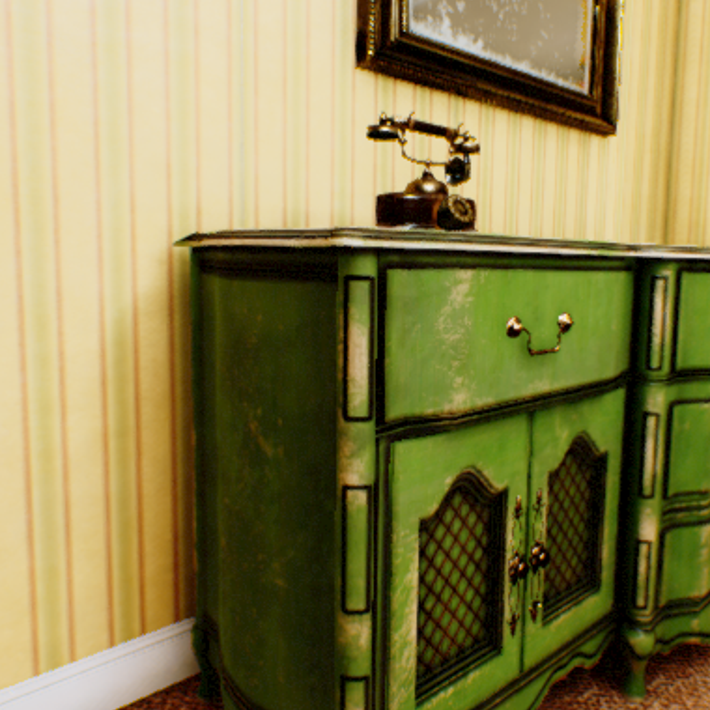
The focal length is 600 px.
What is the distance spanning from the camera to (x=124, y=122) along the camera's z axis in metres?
1.46

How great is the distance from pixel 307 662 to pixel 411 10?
6.05 feet

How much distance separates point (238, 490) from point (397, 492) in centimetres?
38

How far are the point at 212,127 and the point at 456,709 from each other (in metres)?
1.46

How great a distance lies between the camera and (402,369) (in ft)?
3.31

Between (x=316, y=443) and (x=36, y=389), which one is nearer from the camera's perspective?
(x=316, y=443)

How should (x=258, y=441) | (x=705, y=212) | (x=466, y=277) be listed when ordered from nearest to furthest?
(x=466, y=277)
(x=258, y=441)
(x=705, y=212)

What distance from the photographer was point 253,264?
45.0 inches

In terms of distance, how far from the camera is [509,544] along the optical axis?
1246 mm

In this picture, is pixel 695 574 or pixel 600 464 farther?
pixel 695 574

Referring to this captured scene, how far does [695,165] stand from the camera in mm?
2840

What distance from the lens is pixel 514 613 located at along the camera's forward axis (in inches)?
50.6

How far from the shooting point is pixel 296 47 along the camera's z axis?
5.49ft

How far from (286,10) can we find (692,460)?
5.42ft

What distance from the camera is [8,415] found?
4.67 feet

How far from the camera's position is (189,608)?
174cm

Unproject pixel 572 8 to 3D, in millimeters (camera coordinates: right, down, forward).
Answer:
(911, -1449, 2316)

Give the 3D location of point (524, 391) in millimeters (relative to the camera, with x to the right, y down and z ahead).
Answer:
(340, 70, 1163)

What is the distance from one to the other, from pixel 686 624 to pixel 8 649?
5.55ft

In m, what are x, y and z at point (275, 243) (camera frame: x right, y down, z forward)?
(-0.13, -0.20, 1.06)

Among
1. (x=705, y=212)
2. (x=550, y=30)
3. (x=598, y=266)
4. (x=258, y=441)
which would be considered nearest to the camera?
(x=258, y=441)

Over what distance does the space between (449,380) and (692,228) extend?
2535 mm

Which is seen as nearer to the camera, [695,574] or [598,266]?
[598,266]
